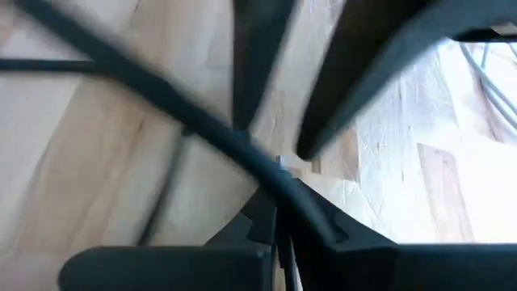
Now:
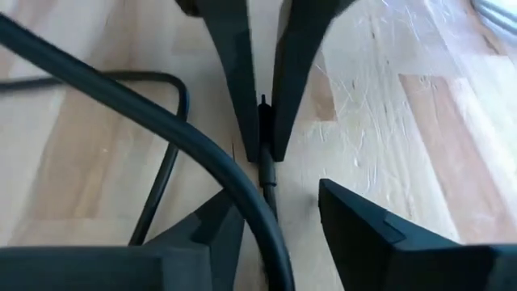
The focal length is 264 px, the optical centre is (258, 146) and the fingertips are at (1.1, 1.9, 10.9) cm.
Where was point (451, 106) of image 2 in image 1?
[456, 185]
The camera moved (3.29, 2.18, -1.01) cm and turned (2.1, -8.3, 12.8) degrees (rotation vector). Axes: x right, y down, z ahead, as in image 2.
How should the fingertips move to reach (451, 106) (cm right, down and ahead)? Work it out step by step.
Same point in image 1: (456, 185)
Lens distortion: small
Corrected for the turn = (456, 185) rotated by (-2.1, 8.3, -12.8) degrees = (530, 145)
Disparity in x = 530 − 451 = 79 px
Pixels from centre = 530 − 258 = 272 px
Depth = (focal length × move right − pixels from centre × move ahead) / disparity = (264 × 3.29 − 272 × (-1.01)) / 79 = (868.56 − (-274.72)) / 79 = 1143.28 / 79 = 14.5 cm
Right of the camera ≈ 10.8 cm
Down from the camera ≈ -2.2 cm
Offset = (right, down, depth) − fingertips = (10.8, -2.2, 14.5) − (1.1, 1.9, 10.9) = (9.7, -4.1, 3.6) cm
Between the fingers? no
